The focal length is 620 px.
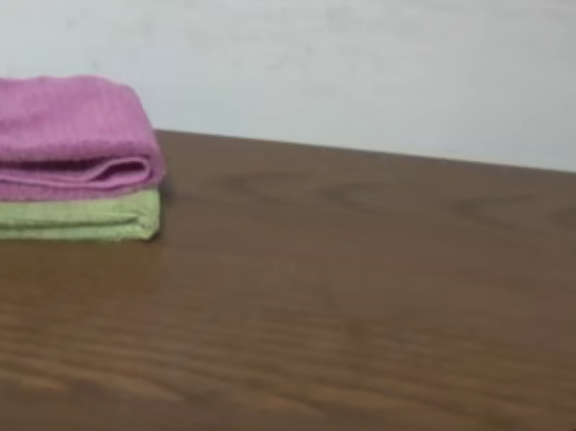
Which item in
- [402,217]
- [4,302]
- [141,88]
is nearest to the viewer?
[4,302]

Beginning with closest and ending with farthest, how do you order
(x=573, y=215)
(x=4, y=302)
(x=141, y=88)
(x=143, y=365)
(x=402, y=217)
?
1. (x=143, y=365)
2. (x=4, y=302)
3. (x=402, y=217)
4. (x=573, y=215)
5. (x=141, y=88)

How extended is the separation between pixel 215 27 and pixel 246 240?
0.24m

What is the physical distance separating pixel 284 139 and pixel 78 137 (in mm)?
255

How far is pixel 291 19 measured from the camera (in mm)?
587

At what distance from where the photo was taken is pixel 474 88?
2.042ft

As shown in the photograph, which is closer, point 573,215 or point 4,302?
point 4,302

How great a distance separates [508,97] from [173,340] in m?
0.44

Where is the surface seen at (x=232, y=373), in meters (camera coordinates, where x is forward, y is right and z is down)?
(0.342, -0.031, 0.088)

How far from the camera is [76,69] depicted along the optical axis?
60.2cm

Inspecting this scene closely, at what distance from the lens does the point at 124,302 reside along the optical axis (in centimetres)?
38.2

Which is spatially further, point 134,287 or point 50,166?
point 50,166

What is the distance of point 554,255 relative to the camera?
494 millimetres

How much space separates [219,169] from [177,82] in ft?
0.37

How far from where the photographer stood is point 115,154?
1.423ft

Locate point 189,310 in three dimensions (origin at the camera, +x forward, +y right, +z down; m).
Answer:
(0.383, -0.062, 0.060)

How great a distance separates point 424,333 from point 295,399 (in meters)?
0.11

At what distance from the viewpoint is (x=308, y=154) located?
61.2 cm

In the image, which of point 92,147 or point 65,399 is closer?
point 65,399

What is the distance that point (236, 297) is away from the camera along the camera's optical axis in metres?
0.40

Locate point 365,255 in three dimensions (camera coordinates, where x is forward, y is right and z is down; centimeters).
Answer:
(46.2, 5.7, 3.0)

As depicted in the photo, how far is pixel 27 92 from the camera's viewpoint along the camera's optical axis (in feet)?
1.53

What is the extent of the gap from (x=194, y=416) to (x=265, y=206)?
0.23m
